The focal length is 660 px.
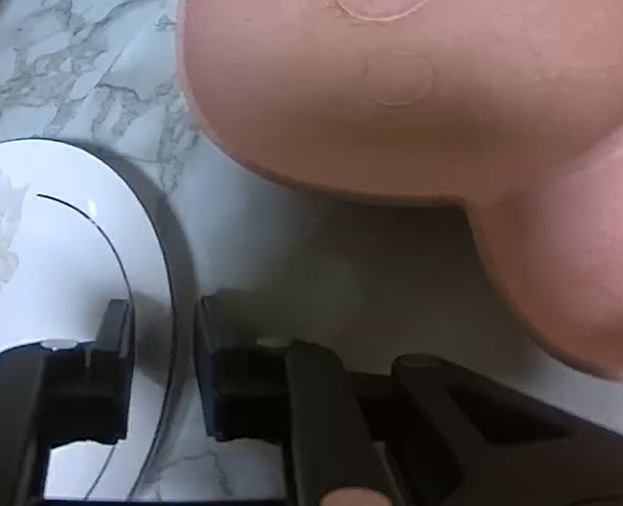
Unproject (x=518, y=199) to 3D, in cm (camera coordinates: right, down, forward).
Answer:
(4.3, -1.0, 13.3)

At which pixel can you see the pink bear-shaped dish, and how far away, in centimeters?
(472, 15), 17.7 centimeters

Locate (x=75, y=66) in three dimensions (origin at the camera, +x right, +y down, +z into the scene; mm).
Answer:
(-86, -69, 230)

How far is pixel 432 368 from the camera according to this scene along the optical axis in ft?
0.315

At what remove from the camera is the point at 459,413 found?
83mm

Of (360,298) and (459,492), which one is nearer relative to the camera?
(459,492)

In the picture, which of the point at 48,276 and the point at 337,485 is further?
the point at 48,276

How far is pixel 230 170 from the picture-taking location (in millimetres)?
188

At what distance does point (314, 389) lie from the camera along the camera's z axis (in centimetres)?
9.0

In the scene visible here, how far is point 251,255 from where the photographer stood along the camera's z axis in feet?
0.574

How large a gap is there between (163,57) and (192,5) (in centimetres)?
4.2

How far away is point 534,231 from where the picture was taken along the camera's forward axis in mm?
132

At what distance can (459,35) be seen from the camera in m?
0.176

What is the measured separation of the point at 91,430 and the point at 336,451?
4.5 cm

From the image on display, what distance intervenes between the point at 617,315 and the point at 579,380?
0.019 metres

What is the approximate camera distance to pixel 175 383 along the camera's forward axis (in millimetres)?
158

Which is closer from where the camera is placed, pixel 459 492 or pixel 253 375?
pixel 459 492

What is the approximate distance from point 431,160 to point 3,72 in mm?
186
